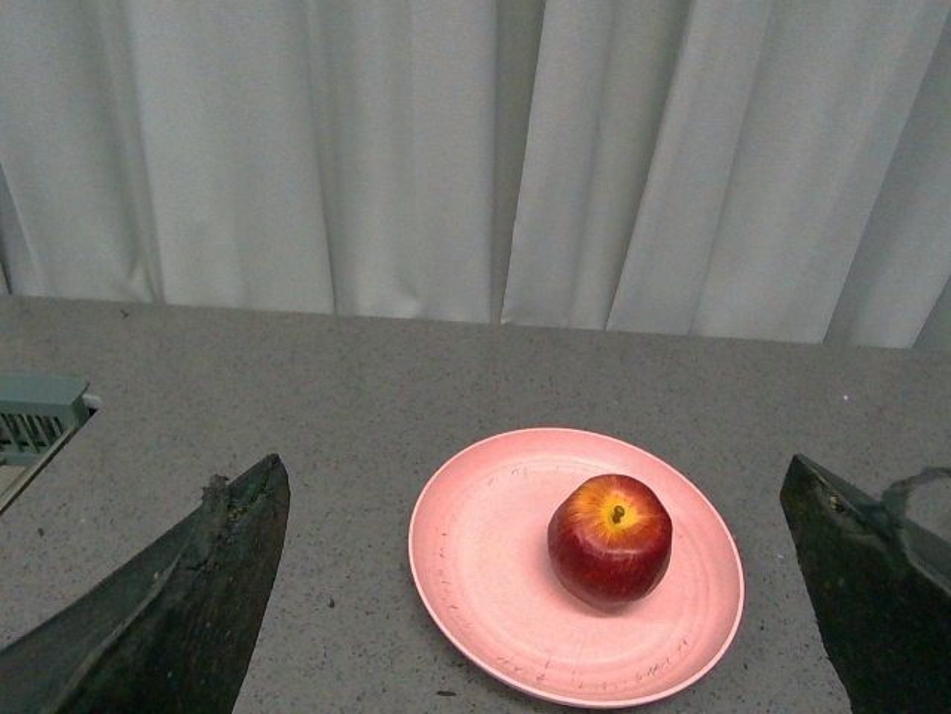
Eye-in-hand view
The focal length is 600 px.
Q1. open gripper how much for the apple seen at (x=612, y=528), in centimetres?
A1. It measures about 8.2 centimetres.

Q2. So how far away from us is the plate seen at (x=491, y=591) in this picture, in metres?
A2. Approximately 0.398 metres.

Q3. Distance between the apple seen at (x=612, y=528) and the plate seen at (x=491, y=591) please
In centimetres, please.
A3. Looks like 9.7 centimetres.

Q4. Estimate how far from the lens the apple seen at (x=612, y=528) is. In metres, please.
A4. Close to 0.362 metres.

